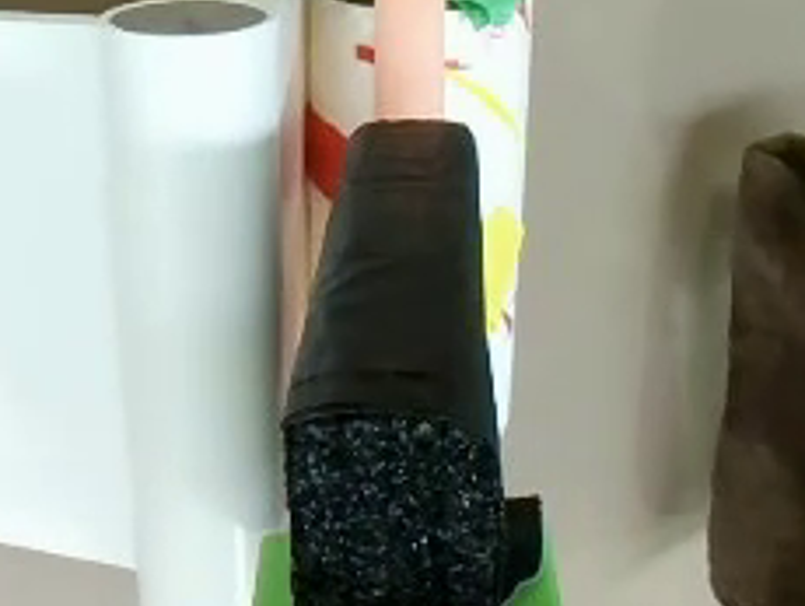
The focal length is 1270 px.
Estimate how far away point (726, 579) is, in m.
0.396
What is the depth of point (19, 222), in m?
0.203
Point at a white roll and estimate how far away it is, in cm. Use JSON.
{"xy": [194, 64], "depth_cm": 17.0}
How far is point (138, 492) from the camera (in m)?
0.202
